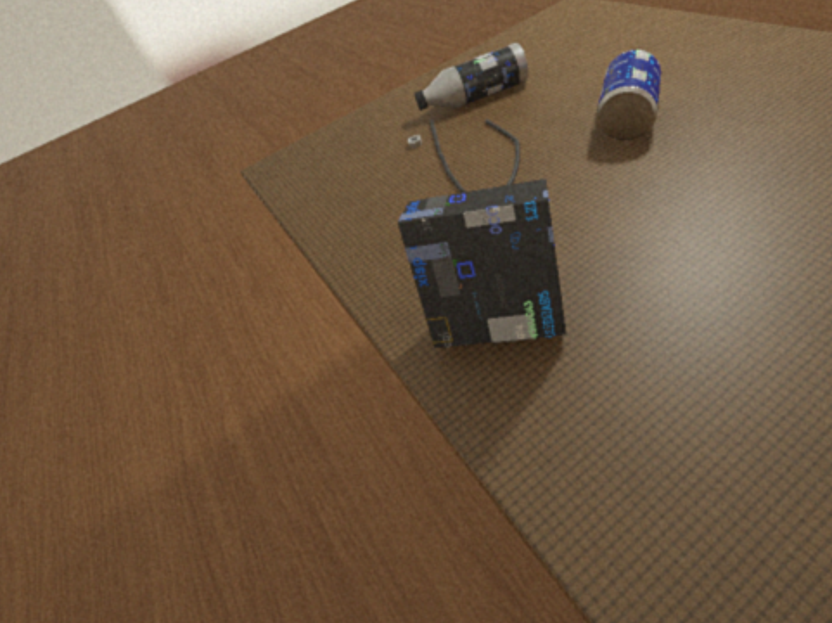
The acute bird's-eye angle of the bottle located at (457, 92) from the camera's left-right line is 14 degrees.
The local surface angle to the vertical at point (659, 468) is 90 degrees.
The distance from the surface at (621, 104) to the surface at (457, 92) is 28 centimeters.
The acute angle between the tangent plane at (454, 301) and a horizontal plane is 75 degrees.
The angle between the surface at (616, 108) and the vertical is 0 degrees.
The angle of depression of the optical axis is 45 degrees.
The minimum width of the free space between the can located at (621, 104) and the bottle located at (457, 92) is 15 centimeters.
